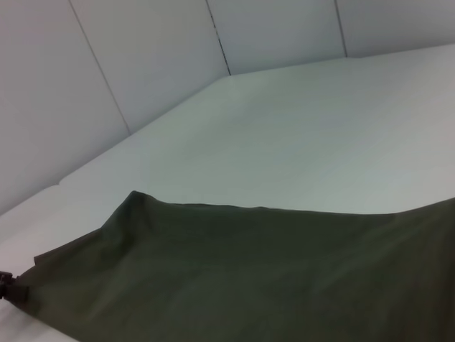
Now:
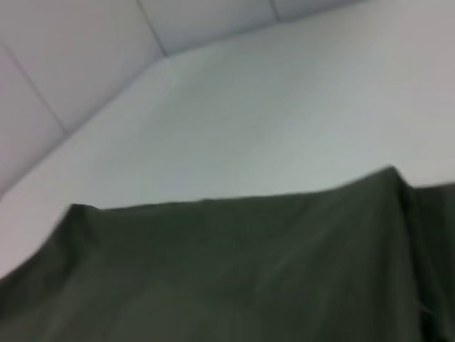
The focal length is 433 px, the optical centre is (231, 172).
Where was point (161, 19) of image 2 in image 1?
[233, 40]
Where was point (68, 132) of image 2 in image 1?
[130, 130]
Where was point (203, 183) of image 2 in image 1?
[262, 191]
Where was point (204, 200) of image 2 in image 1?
[262, 206]
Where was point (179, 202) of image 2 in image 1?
[237, 205]
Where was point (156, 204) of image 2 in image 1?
[214, 204]
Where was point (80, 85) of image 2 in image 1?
[149, 89]
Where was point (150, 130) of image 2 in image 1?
[211, 138]
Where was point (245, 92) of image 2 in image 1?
[309, 116]
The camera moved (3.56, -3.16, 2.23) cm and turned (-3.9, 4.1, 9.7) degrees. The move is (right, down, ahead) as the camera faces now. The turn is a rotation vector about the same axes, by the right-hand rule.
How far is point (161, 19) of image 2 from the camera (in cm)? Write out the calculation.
In image 1: (233, 40)
Lens distortion: small
Without the rotation = (233, 40) rotated by (3.9, -4.1, -9.7) degrees = (176, 11)
Shift in x = 176 − 161 = 15 px
Pixels from centre = 176 − 231 = -55 px
Depth = (focal length × move right − pixels from centre × move ahead) / shift = (433 × 3.56 − (-55) × 2.23) / 15 = (1541.48 − (-122.65)) / 15 = 1664.13 / 15 = 110.9 cm
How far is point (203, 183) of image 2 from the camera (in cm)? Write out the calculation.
In image 1: (262, 191)
Lens distortion: small
Without the rotation = (262, 191) rotated by (3.9, -4.1, -9.7) degrees = (231, 159)
Shift in x = 231 − 203 = 28 px
Pixels from centre = 231 − 231 = 0 px
Depth = (focal length × move right − pixels from centre × move ahead) / shift = (433 × 3.56 − 0 × 2.23) / 28 = (1541.48 − 0) / 28 = 1541.48 / 28 = 55.1 cm
